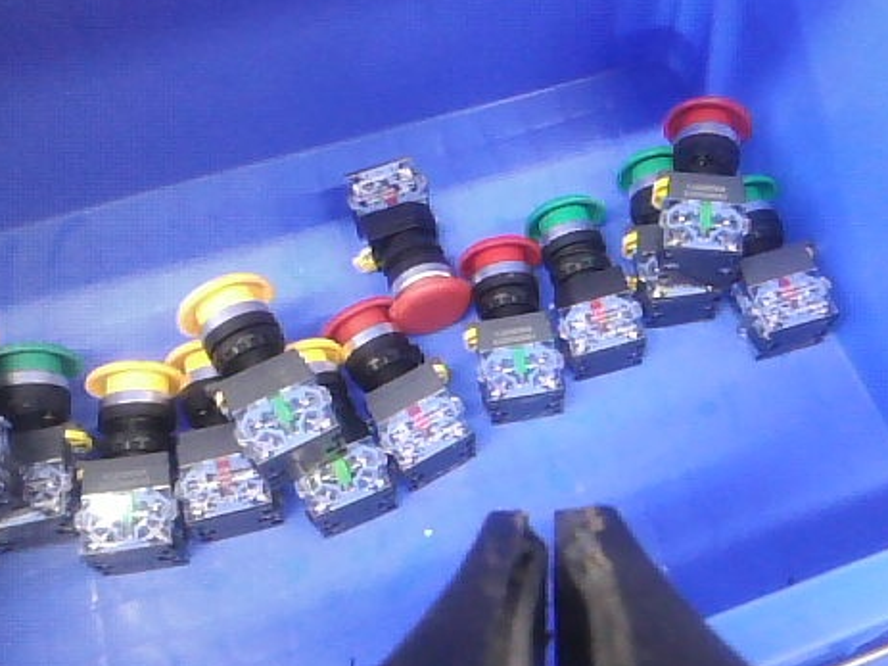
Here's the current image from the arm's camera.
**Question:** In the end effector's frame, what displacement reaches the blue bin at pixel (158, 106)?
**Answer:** Left by 163 mm, up by 30 mm and forward by 331 mm.

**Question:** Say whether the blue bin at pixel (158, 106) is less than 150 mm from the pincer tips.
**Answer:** No.

